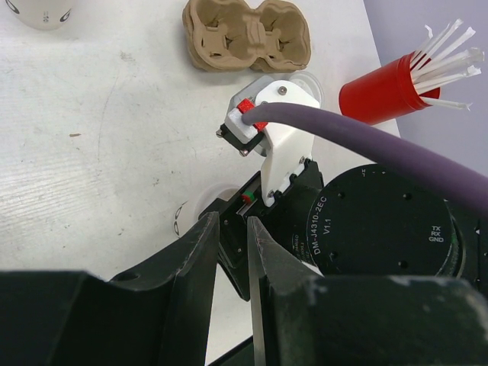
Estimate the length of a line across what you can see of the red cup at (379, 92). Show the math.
Actual span ≈ 14.7 cm
Edges: (339, 106), (412, 82)
Apparent span = √((412 − 339)² + (106 − 82)²) = 77 px
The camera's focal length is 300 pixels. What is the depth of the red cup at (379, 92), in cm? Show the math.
Depth = focal length × actual span ÷ apparent span = 300 × 14.7 ÷ 77 = 57.3 cm
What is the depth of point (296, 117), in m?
0.106
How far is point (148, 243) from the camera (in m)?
0.391
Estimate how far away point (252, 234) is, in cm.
11.4
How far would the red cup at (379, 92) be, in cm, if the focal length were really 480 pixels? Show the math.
Depth = focal length × actual span ÷ apparent span = 480 × 14.7 ÷ 77 = 91.6 cm
